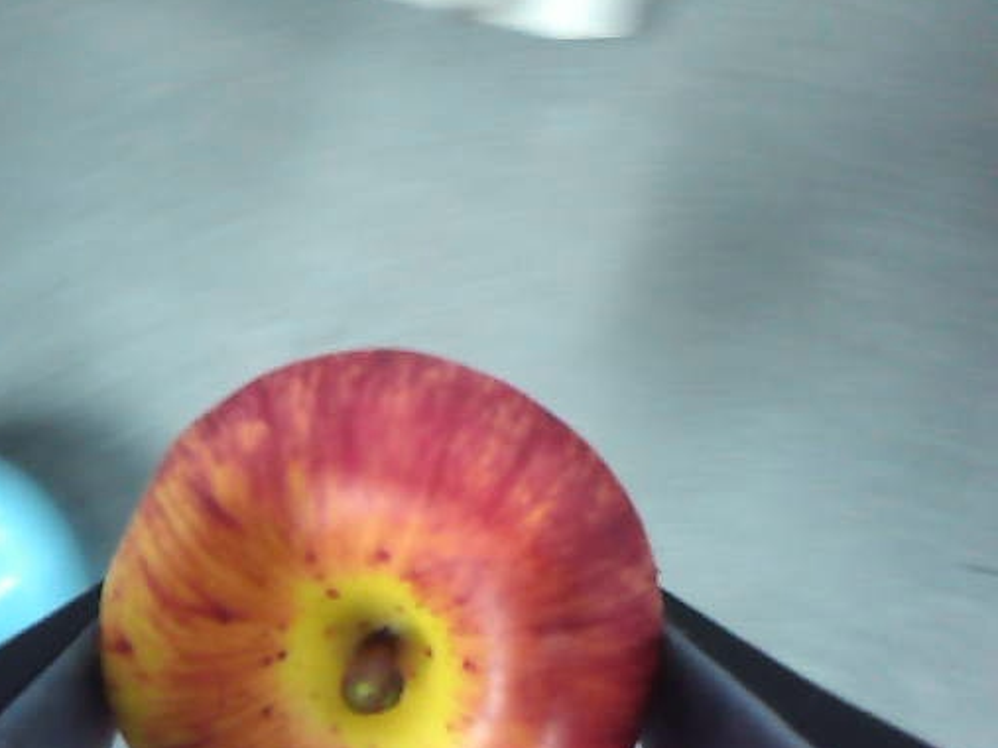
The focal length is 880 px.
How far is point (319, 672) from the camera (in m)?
0.096
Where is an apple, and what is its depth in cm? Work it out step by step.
Pixel: (378, 617)
Edges: (103, 622), (658, 616)
Size in the image = sqrt((658 - 103)^2 + (622 - 616)^2) = 555 px
Actual size ≈ 6.6 cm
Depth = focal length * actual size / size in the image = 880 * 6.6 / 555 = 10.5 cm
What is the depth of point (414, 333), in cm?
34.3
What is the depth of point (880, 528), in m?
0.311
